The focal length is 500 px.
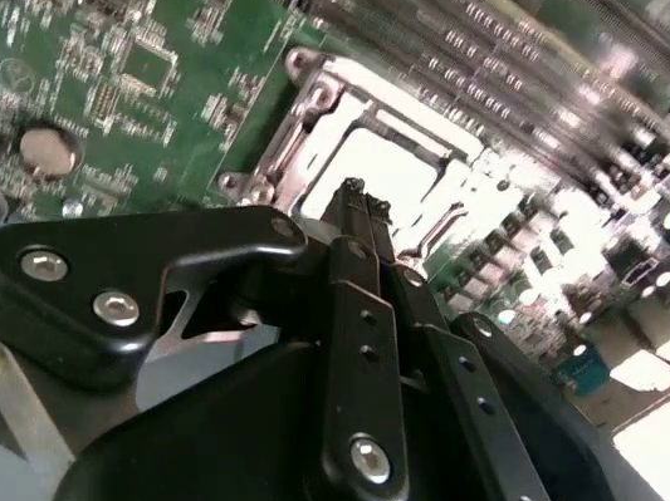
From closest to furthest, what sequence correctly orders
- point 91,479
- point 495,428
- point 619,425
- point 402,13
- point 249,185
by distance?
point 91,479, point 495,428, point 402,13, point 249,185, point 619,425

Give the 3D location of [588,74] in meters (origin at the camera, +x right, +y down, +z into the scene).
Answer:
(0.088, -0.061, 0.175)

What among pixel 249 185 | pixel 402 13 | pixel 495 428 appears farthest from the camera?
pixel 249 185

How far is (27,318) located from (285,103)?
5.30 inches

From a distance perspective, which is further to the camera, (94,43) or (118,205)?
(118,205)

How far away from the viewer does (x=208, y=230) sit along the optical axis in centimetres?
9.9

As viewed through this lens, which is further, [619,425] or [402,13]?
[619,425]

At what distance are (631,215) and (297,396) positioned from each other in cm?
16.7

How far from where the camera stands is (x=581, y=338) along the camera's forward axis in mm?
245

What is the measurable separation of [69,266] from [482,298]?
197mm

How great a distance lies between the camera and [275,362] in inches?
3.19

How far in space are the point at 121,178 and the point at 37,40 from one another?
2.22 inches

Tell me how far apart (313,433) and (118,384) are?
1.14 inches

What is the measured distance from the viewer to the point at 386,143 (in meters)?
0.184

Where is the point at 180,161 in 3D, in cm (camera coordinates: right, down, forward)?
(-6.1, -3.5, 19.5)

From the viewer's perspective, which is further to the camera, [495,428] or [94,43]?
[94,43]

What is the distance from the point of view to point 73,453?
59 mm

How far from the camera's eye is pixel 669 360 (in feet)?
0.731

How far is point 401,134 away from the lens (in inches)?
7.32

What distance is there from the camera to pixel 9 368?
0.068 metres

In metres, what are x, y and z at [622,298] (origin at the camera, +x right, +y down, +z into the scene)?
(0.136, 0.022, 0.239)

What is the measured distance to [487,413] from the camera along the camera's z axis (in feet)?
0.276

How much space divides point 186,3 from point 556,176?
0.495 ft
